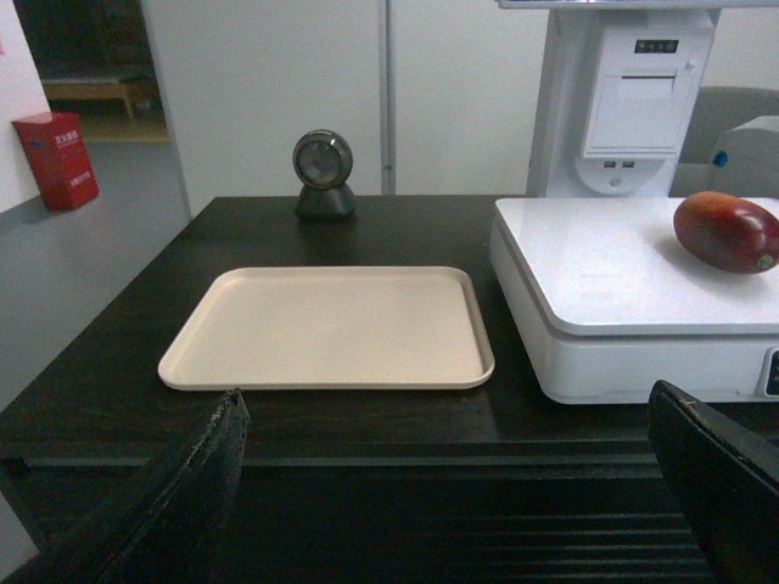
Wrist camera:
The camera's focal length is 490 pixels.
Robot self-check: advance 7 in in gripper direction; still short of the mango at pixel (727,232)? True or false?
True.
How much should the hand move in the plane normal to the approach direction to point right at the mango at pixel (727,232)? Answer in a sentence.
Move the gripper 10.2 in to the right and 3.3 in down.
